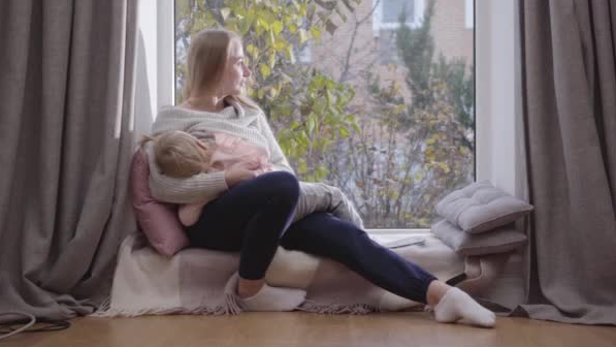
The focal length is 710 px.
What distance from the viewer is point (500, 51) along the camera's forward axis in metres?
2.74

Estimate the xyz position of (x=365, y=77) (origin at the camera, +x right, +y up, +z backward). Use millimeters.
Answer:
(242, 400, -2962)

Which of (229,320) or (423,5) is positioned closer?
(229,320)

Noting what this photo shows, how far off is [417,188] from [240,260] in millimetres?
1038

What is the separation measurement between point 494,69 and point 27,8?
1.75m

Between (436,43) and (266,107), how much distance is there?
0.76 metres

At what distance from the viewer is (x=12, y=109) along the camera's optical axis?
2.27m

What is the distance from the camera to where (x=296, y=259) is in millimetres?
2349

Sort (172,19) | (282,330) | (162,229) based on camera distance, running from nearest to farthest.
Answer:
(282,330) < (162,229) < (172,19)

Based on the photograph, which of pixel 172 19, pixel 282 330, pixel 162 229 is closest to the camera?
pixel 282 330

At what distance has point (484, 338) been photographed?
188 cm

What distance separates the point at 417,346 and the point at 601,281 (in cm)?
78

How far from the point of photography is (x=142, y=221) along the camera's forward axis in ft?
7.83

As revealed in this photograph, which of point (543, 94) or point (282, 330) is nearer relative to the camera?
point (282, 330)

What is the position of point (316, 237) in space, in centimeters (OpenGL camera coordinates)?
(3, -21, -232)

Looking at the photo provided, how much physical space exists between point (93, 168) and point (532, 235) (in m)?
1.50

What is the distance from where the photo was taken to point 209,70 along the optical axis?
8.30ft

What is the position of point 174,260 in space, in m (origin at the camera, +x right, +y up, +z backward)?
(-0.44, -0.29, -2.35)

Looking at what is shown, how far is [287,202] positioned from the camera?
85.0 inches

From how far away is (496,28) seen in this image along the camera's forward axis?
2793 mm

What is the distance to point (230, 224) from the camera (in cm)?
226

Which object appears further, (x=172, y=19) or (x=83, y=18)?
(x=172, y=19)

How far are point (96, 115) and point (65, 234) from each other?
416 millimetres
